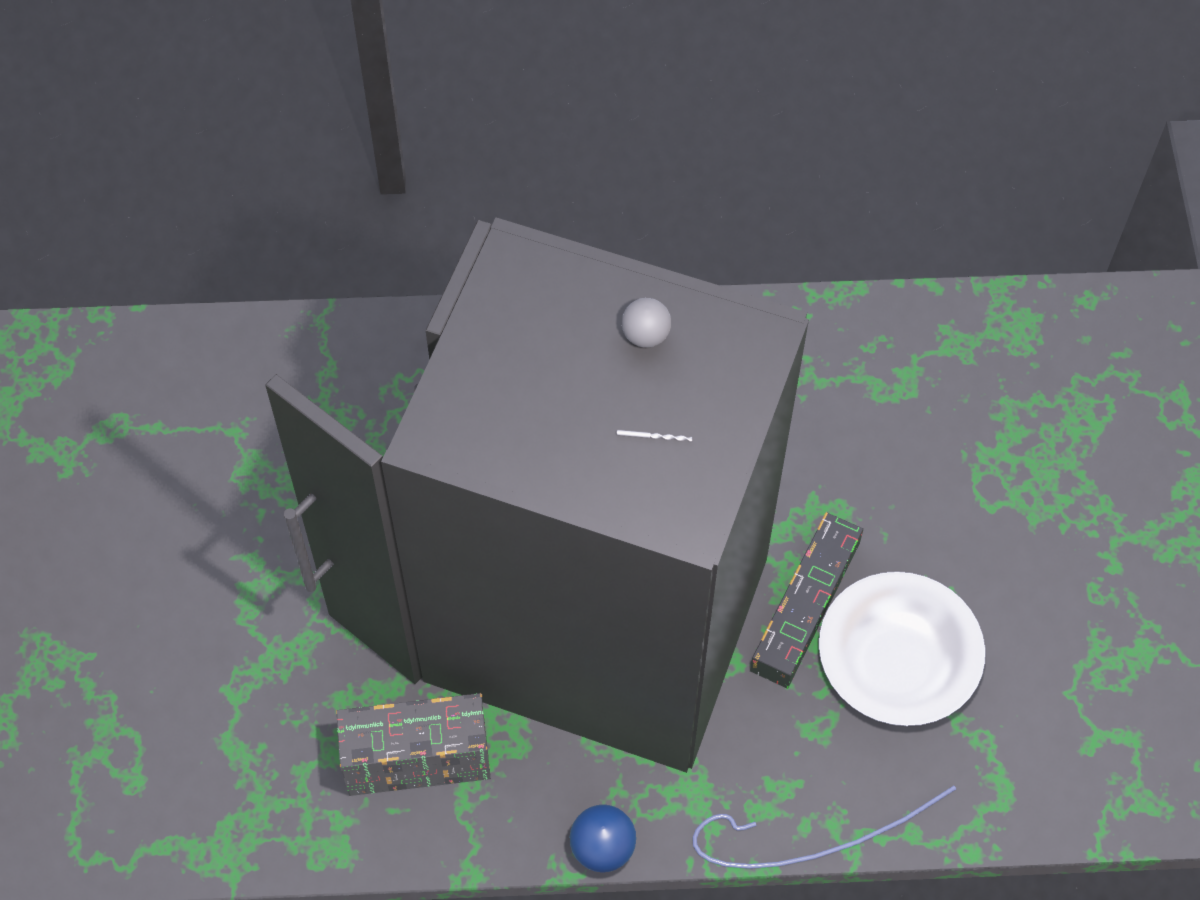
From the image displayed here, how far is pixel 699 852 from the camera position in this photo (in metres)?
2.082

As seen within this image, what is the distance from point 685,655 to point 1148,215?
162.0 centimetres

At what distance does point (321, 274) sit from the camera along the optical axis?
138.98 inches

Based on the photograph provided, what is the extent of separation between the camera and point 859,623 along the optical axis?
7.205ft

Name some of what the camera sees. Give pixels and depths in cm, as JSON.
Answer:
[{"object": "ball", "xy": [646, 322], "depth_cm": 175.7}, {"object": "bowl", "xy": [902, 648], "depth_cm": 218.9}]

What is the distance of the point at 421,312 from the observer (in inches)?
94.12

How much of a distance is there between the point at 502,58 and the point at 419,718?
1957 mm

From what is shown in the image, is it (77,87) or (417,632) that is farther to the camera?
(77,87)

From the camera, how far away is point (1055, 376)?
2.353 metres

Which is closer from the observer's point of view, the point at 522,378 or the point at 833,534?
the point at 522,378

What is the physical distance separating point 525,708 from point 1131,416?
76.9cm

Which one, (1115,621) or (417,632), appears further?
(1115,621)

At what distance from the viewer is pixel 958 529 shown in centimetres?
226.0

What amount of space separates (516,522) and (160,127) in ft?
7.070

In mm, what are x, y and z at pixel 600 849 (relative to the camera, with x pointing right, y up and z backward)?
(0, -393, -2026)

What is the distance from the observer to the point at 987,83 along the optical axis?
3730 mm

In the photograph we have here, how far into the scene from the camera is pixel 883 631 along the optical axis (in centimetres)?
219.8

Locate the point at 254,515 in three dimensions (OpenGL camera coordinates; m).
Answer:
(-0.380, -0.072, -2.265)
